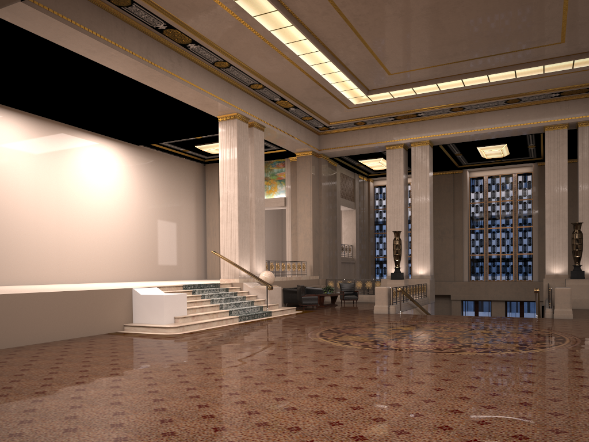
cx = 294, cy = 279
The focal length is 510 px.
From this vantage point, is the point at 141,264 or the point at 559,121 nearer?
the point at 559,121

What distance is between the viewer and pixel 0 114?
1500 centimetres

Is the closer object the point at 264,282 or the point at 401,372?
the point at 401,372

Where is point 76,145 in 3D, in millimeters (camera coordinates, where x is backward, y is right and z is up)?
(-17419, -7503, 4600)

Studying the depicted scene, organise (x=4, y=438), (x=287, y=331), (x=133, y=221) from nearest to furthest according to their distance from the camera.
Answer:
(x=4, y=438) → (x=287, y=331) → (x=133, y=221)

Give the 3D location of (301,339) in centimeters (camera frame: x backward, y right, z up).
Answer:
(-970, 13, -116)

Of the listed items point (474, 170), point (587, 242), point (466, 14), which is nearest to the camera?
point (466, 14)

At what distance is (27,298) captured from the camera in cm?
938

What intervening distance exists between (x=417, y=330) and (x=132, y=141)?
13820 mm

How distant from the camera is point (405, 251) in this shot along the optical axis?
67.2 ft

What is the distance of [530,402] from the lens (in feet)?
16.4

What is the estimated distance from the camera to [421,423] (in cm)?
433

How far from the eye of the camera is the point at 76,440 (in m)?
3.99

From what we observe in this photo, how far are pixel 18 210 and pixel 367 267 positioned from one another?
1759 centimetres

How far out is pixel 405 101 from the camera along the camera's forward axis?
18.0 m

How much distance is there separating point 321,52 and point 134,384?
11215mm

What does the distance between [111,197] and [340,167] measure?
35.7 feet

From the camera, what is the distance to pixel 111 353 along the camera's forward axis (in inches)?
329

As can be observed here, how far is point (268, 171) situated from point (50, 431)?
781 inches

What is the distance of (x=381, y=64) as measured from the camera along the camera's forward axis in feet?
49.4

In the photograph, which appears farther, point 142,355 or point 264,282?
point 264,282

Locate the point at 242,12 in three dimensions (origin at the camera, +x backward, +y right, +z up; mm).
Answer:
(-11744, -1206, 6167)

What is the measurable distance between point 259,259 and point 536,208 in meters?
14.8
